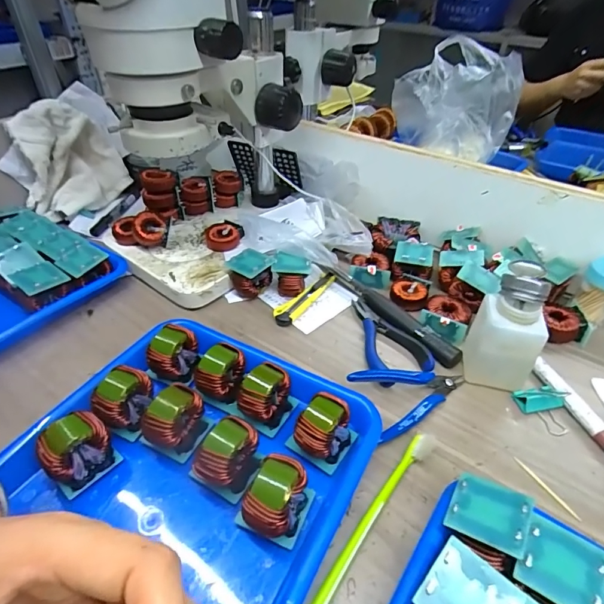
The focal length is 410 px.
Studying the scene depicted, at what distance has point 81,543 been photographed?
12.4 cm

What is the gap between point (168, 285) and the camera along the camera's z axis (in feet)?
1.600

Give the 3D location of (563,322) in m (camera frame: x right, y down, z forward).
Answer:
(0.290, 0.022, 0.457)

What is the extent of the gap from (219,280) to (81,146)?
1.222 feet

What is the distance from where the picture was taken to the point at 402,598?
24.7 cm

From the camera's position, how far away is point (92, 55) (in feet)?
1.318

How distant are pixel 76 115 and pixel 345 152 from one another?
0.413m

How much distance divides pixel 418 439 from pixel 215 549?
18.3 cm

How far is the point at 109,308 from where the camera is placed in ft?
1.618

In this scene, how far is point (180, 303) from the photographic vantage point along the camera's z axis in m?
0.488

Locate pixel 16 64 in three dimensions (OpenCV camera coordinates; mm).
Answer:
(-768, -638, 1106)

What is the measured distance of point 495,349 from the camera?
15.05 inches

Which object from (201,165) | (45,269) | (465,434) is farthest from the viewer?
(201,165)

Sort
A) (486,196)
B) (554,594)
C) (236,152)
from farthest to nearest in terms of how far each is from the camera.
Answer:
(236,152), (486,196), (554,594)

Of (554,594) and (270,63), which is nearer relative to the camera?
(554,594)

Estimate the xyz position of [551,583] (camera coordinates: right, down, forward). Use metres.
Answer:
(0.149, 0.167, 0.245)

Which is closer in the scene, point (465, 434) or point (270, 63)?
point (465, 434)

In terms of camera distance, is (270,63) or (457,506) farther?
(270,63)

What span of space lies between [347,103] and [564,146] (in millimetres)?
537

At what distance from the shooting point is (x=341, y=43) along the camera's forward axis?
2.269 feet

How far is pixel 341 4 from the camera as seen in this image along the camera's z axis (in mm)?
683

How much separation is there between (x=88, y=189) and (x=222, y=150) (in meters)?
0.223

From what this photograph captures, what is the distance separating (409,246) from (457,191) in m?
0.100
